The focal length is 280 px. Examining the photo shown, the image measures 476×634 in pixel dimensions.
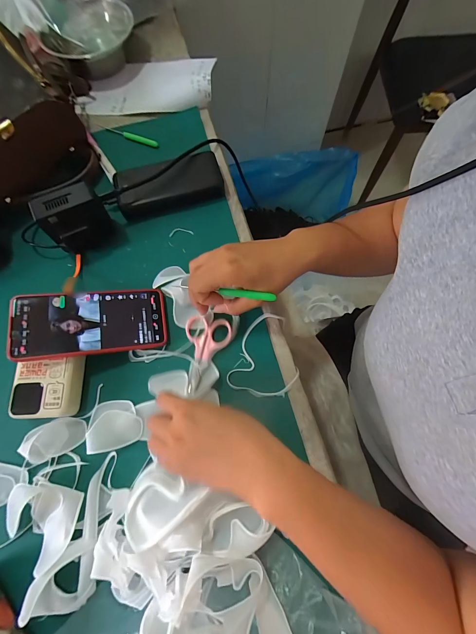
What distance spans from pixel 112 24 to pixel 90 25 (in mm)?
41

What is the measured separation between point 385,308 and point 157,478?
0.28 meters

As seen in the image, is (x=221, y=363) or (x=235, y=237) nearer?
(x=221, y=363)

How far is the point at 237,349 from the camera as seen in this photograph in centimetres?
35.5

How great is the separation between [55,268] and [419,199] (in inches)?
17.45

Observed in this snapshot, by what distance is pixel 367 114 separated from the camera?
1.48 metres

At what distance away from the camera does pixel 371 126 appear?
154.1cm

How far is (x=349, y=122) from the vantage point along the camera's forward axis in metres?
1.52

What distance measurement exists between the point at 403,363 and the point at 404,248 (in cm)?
9.8

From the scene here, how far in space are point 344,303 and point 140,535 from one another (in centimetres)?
91.6

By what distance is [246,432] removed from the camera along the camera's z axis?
0.784 ft

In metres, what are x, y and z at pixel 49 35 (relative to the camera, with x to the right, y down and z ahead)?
(-0.314, -0.470, 0.469)

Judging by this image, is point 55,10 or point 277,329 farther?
point 55,10

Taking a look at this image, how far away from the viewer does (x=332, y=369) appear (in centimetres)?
45.9

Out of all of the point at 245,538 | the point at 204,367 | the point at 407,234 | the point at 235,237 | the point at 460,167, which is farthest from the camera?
the point at 235,237

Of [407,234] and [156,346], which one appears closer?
[407,234]

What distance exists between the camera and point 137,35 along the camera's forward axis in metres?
0.52

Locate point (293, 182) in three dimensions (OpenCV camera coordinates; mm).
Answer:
(211, -515, 1073)

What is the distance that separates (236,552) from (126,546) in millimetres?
101

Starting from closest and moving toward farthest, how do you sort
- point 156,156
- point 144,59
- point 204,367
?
point 204,367
point 156,156
point 144,59

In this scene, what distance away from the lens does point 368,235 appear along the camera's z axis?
0.34 meters

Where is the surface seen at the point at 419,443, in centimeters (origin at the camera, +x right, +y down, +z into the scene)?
(14.4, 10.1, 22.3)

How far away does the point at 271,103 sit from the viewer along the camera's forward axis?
108.6 centimetres
